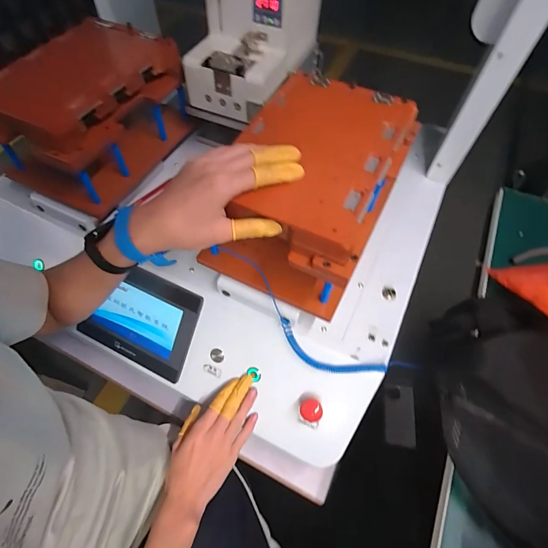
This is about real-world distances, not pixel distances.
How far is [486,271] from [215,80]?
0.467m

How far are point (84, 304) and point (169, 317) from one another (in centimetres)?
11.9

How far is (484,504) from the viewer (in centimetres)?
31.9

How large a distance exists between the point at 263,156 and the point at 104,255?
18.9cm

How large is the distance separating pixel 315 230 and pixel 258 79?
274 millimetres

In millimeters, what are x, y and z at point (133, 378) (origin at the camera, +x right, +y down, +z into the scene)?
(-263, 195, 590)

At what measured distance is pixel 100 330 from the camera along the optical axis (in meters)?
0.518

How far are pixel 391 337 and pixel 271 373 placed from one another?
168mm

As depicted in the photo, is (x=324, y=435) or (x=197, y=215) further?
(x=324, y=435)

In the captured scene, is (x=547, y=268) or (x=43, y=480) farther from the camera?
(x=547, y=268)

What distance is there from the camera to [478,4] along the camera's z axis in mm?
481

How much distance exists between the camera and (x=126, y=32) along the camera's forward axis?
50.7 cm

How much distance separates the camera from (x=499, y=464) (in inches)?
13.36

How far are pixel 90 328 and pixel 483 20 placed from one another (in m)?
0.725

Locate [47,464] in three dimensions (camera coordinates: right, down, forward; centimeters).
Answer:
(-22.7, 19.0, 30.8)

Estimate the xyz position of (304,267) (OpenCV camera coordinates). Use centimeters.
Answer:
(3.0, -0.6, 34.2)

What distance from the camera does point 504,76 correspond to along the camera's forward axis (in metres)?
0.473

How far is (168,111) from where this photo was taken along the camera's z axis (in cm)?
59.0

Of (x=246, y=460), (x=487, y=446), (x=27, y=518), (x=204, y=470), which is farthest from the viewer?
(x=246, y=460)

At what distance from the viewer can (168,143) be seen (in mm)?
569

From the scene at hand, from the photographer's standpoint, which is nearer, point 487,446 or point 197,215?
point 197,215

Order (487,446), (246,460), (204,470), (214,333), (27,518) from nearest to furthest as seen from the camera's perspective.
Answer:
(27,518)
(487,446)
(204,470)
(214,333)
(246,460)

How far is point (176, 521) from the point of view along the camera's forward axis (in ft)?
1.213
